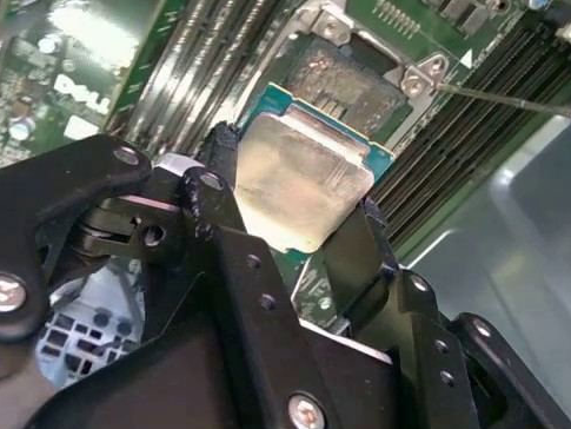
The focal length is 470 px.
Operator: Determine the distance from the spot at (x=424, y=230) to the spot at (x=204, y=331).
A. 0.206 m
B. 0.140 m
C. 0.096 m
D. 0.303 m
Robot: A. 0.206 m
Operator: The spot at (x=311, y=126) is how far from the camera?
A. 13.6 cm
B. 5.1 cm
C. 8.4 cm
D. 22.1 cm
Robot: A. 13.6 cm
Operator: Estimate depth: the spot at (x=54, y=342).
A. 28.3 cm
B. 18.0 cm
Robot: A. 28.3 cm
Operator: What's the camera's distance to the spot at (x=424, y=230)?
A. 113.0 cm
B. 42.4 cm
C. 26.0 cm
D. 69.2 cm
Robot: C. 26.0 cm
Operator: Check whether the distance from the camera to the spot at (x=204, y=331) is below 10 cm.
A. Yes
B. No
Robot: A. Yes
